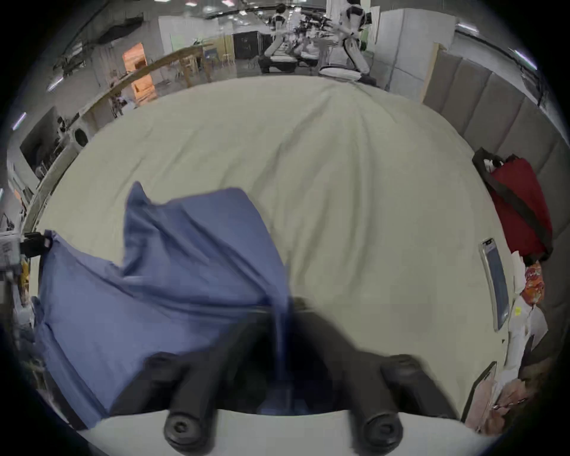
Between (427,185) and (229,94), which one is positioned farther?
(229,94)

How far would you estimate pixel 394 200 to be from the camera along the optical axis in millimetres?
169

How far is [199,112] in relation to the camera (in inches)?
11.98

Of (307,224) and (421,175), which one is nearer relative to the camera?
(307,224)

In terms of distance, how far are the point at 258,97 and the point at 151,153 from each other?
278 millimetres

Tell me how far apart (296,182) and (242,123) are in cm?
17.6

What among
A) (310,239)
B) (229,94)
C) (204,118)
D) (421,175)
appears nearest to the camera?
(310,239)

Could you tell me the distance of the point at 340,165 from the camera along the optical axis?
0.625ft

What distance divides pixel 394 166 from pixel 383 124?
0.515ft

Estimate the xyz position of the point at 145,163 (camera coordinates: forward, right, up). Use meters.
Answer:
(0.211, -0.241, 0.112)

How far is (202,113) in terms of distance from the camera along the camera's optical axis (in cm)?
29.5

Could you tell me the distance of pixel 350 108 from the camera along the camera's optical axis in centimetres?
30.0

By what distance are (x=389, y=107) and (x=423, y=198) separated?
1.221 ft

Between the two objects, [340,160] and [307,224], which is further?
[340,160]

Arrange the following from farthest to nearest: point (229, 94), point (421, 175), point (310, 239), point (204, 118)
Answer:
point (229, 94)
point (204, 118)
point (421, 175)
point (310, 239)

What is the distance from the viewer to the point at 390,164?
198mm

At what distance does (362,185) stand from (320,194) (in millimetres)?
54

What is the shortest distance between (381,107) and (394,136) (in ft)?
0.636

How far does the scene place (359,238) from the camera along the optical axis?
148 millimetres

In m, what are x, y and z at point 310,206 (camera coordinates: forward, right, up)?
(0.160, 0.024, 0.021)

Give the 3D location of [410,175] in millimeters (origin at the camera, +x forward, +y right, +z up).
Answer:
(189, 179, 74)

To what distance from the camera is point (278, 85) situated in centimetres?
40.2

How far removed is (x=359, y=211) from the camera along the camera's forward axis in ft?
0.527
